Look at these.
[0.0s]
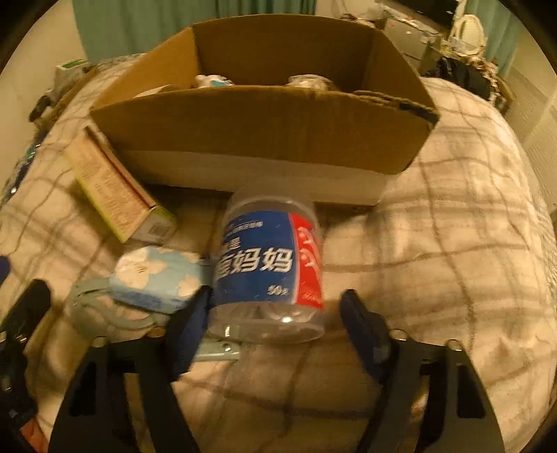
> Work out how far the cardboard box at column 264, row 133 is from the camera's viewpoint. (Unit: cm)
9.7
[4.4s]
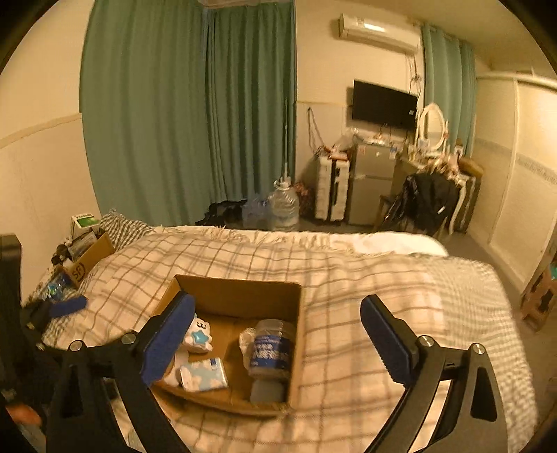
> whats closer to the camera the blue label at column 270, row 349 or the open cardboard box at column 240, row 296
blue label
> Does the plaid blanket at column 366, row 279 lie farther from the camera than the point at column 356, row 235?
No
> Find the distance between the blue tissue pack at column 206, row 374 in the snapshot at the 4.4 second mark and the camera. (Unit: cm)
26.8
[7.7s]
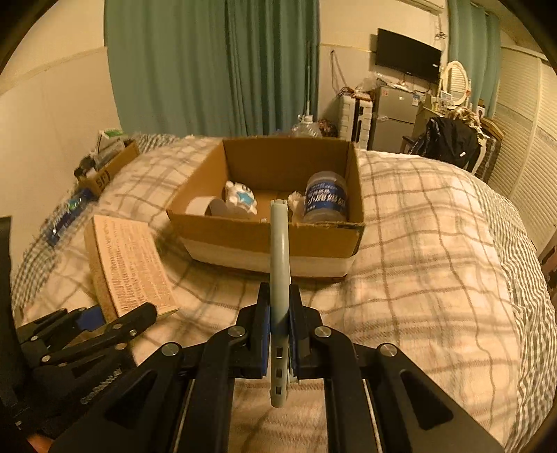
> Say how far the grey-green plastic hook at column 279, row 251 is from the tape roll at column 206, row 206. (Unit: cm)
18.2
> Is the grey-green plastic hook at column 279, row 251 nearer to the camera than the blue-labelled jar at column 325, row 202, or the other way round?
grey-green plastic hook
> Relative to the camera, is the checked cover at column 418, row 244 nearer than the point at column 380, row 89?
Yes
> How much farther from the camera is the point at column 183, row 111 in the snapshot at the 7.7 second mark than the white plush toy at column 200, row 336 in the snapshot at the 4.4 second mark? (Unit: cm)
92.5
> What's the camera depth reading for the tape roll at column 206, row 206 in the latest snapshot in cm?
25.9
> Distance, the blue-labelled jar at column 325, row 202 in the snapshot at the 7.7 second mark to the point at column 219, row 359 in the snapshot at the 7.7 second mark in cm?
23.1
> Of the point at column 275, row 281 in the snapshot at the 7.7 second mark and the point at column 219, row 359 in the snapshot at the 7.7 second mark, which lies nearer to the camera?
point at column 219, row 359 in the snapshot at the 7.7 second mark
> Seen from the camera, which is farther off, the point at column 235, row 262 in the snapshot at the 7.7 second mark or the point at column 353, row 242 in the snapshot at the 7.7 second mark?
point at column 235, row 262 in the snapshot at the 7.7 second mark
